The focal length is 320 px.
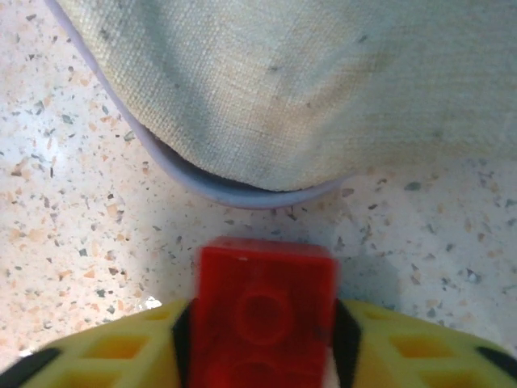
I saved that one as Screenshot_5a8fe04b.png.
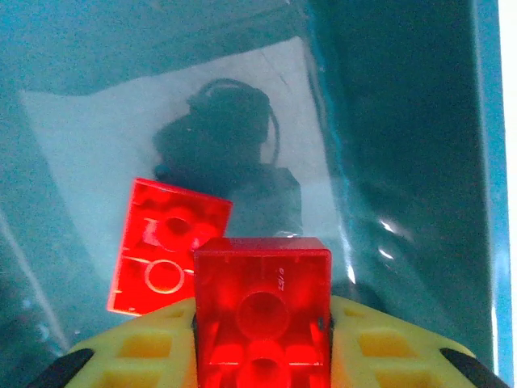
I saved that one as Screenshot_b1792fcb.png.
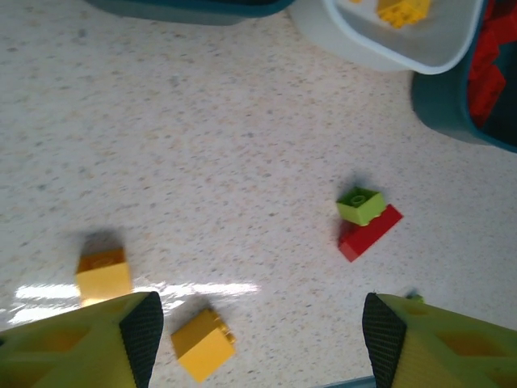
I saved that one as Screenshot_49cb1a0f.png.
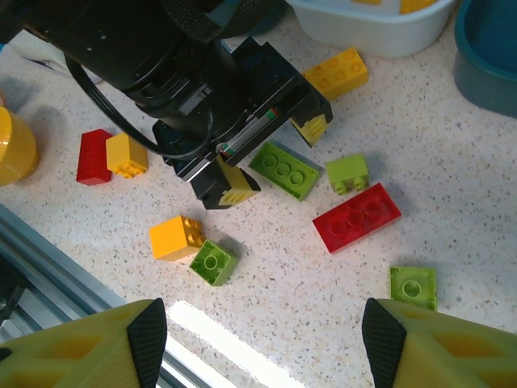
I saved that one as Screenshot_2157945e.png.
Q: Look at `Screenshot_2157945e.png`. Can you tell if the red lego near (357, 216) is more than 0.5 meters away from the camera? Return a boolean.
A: False
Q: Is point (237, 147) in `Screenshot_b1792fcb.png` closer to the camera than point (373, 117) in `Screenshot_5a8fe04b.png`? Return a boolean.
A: False
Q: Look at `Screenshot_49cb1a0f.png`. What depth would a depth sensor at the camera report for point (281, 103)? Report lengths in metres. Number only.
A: 0.272
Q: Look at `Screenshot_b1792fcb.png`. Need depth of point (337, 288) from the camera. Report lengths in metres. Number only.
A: 0.138
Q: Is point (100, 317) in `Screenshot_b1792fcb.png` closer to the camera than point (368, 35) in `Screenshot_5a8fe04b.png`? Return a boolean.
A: False
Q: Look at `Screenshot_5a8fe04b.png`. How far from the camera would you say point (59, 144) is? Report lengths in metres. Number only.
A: 0.099
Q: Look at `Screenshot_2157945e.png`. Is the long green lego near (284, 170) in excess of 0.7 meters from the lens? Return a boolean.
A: False
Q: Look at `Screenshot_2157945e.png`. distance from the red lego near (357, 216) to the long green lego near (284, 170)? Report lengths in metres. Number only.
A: 0.083
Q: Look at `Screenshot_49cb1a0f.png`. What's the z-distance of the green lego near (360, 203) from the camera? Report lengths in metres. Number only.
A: 0.299
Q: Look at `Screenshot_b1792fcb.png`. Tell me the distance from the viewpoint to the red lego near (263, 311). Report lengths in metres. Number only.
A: 0.070
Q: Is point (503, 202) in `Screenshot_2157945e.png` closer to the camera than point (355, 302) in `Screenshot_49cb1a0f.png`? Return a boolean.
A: True
